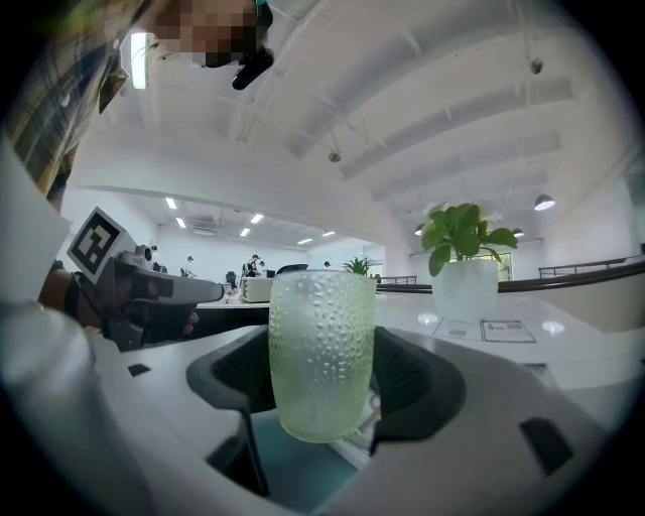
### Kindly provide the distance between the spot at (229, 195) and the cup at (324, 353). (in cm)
292.7 cm

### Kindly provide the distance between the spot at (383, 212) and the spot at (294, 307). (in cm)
544.0 cm

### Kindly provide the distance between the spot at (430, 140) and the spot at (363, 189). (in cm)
216.9 cm

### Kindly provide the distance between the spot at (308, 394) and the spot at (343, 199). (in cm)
417.0 cm

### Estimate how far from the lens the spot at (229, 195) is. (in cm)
226.7 cm

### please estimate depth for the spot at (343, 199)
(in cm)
390.0 cm

